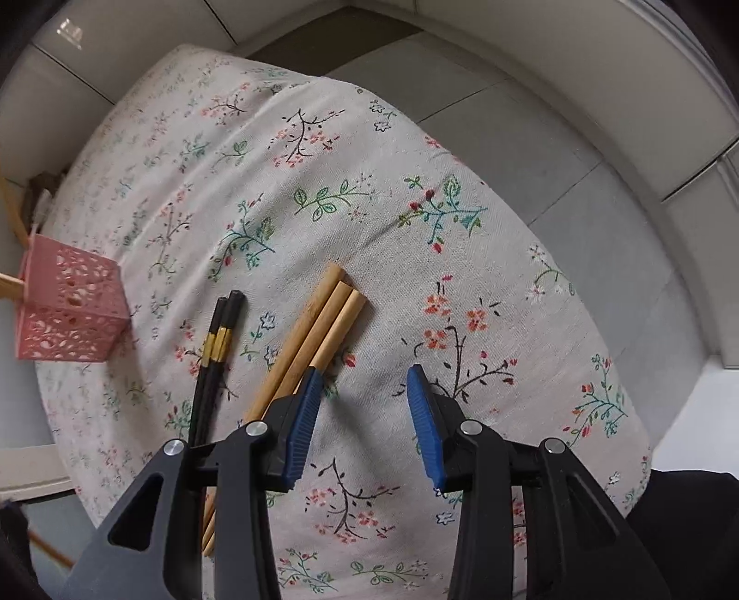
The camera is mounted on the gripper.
Depth comparison between the worktop located at <392, 152> and pixel <398, 523>: which is farther?
A: pixel <398, 523>
B: the worktop located at <392, 152>
B
How far is pixel <178, 384> to pixel <248, 121>?
A: 13.5 cm
B: 19.3 cm
B
In the actual world, pixel <168, 325> is how far from the worktop located at <392, 152>?
A: 80.0 cm
B: 17.4 cm
C: 37.3 cm
B
Tell me how far into the scene pixel <464, 375> sits, measured from the camera.
A: 19.7 cm
B: 11.7 cm
B
